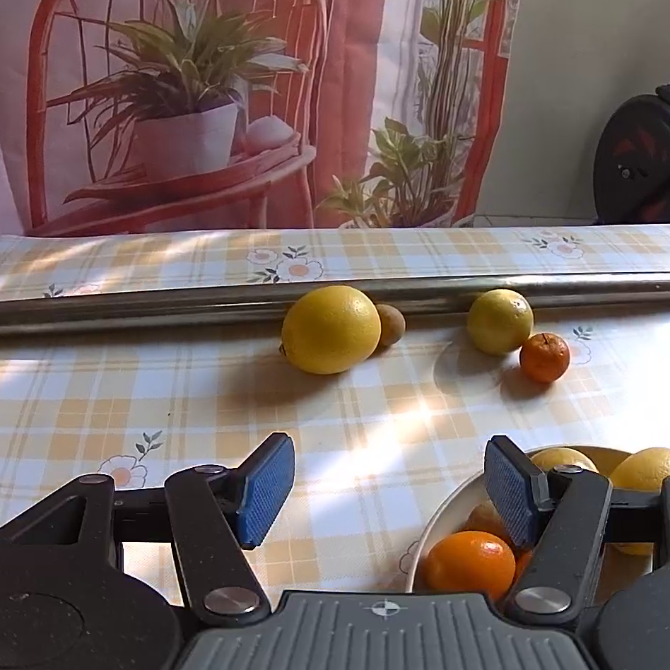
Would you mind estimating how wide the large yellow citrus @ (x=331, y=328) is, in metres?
Around 0.062 metres
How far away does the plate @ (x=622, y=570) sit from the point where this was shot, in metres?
Around 0.232 metres
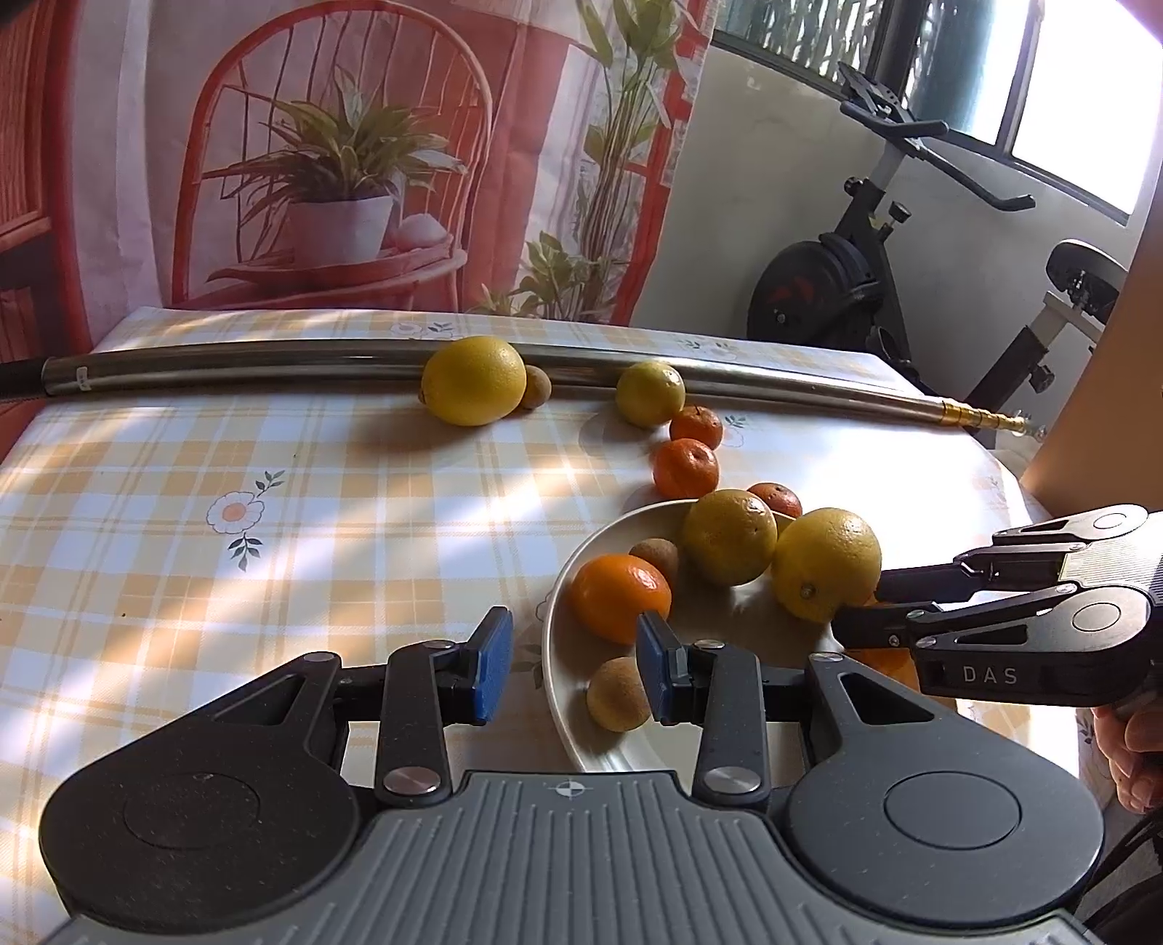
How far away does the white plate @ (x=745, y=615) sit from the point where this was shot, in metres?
Around 0.240 metres
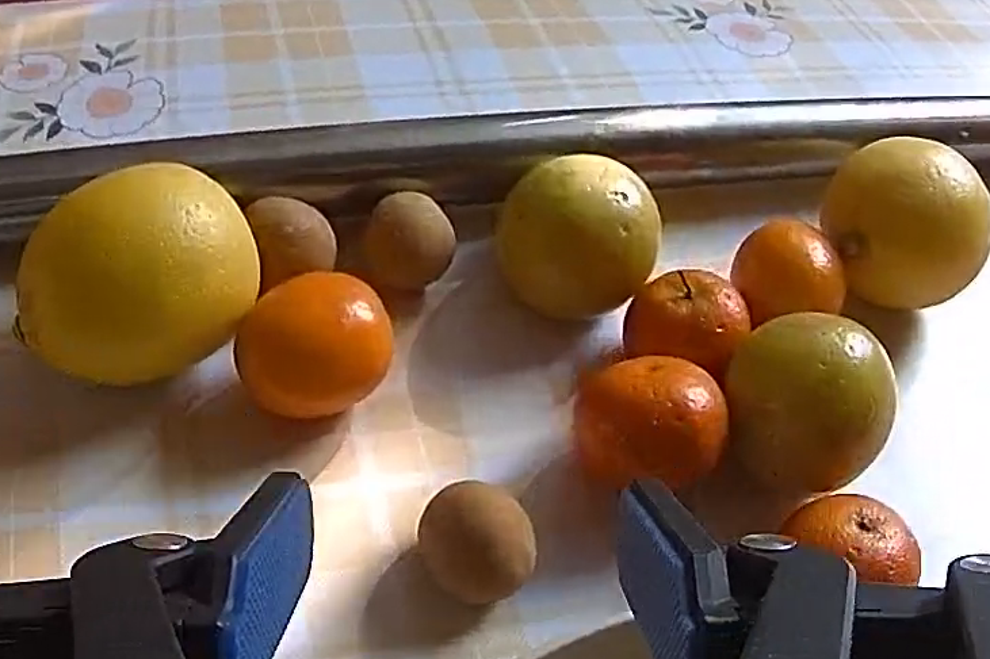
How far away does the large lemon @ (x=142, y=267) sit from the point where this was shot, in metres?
Around 0.227 metres
